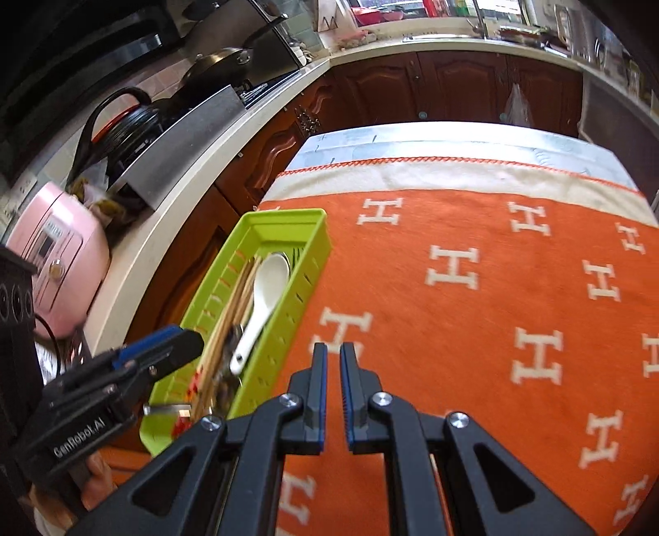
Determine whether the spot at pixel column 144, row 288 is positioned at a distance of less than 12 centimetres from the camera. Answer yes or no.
no
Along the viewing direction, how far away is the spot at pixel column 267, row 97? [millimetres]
In this image, the depth of the spot at pixel column 267, row 97 is roughly 511 millimetres.
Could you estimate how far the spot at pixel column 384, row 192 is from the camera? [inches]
Seen from the camera, the spot at pixel column 384, row 192 lies at a depth of 11.5 inches.
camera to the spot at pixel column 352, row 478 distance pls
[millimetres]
The spot at pixel column 352, row 478 appears at a camera distance of 148 millimetres.
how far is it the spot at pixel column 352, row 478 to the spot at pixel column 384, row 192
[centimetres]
Going straight from the spot at pixel column 352, row 478 to the spot at pixel column 384, row 192 covers 29.9 centimetres.
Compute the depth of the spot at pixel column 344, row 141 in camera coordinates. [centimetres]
The depth of the spot at pixel column 344, row 141 is 40.8 centimetres.
